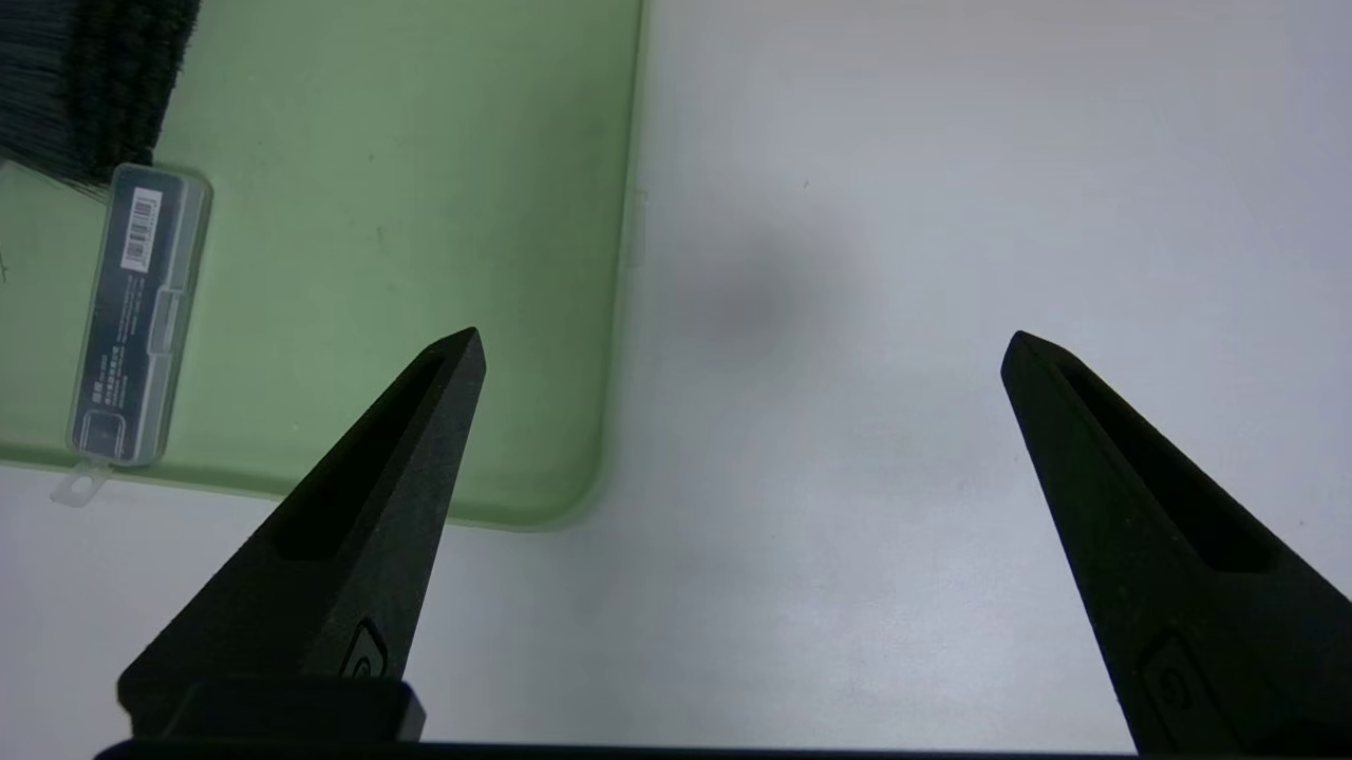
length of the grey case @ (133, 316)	12.7cm
